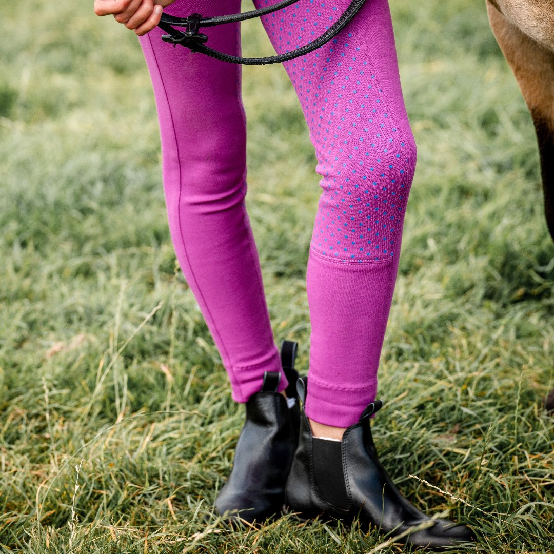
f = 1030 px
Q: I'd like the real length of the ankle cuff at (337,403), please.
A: 0.08 m
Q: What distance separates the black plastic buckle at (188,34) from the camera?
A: 1.11 m
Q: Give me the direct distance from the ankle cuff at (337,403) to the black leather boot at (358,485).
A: 0.10 m
